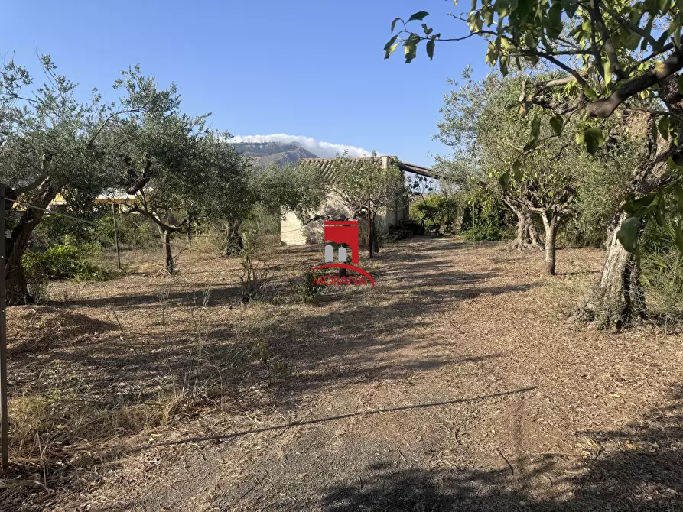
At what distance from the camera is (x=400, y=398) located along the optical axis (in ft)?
12.7

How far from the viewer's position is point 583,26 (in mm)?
2492

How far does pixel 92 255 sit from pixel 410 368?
466 inches

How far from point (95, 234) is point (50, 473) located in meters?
7.77

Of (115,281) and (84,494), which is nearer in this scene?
(84,494)

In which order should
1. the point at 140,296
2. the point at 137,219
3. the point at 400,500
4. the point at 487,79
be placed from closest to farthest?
1. the point at 400,500
2. the point at 140,296
3. the point at 487,79
4. the point at 137,219

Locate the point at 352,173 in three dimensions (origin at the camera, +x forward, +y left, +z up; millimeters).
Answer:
(15070, -406, 2909)

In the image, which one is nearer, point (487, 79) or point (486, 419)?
point (486, 419)

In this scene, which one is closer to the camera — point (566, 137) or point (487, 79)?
point (566, 137)

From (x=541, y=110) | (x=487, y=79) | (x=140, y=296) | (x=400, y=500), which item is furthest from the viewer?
(x=487, y=79)

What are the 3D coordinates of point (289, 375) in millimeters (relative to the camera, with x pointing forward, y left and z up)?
(4504, 550, -1266)

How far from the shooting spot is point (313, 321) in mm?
6652

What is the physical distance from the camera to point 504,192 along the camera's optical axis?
11.8 meters

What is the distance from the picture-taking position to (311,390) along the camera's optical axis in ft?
13.5

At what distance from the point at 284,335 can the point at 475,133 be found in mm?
12419

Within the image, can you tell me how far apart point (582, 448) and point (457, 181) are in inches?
581

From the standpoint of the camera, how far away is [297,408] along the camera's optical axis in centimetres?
373

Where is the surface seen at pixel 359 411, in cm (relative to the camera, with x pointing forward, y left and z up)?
(363, -16, -133)

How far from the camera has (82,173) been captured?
6.57 metres

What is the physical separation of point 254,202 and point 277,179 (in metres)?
2.52

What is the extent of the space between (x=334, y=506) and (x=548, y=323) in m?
4.66

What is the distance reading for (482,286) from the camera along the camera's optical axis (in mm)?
8898

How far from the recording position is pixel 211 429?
3375mm
